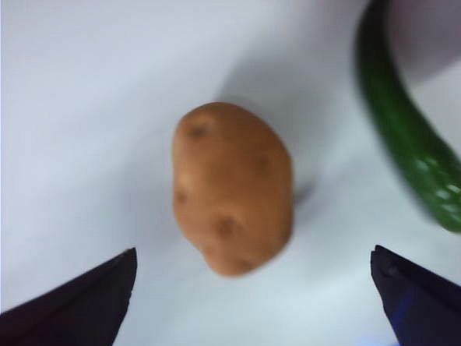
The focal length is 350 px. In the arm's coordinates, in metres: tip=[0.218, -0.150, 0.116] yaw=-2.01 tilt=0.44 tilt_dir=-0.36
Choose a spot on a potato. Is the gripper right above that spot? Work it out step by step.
Potato: pixel (232, 169)
Going straight down, the gripper lands at: (257, 251)
Offset right in the picture ≈ -0.011 m
Offset up in the picture ≈ 0.037 m
Picture right, in the arm's axes = (cos(yaw), sin(yaw)) = (cos(-2.01), sin(-2.01)) = (-0.425, -0.905)
Picture up, in the arm's axes = (-sin(yaw), cos(yaw)) = (0.905, -0.425)
Move = offset right × picture right + offset up × picture up = -0.011 × (-0.425, -0.905) + 0.037 × (0.905, -0.425) = (0.038, -0.006) m
Target = tip + move = (0.218, -0.150) + (0.038, -0.006) = (0.256, -0.156) m
Length of the move = √(0.038² + (-0.006)²) = 0.038 m
Lined up (within 0.02 m)? 0.038 ≥ 0.02, so no
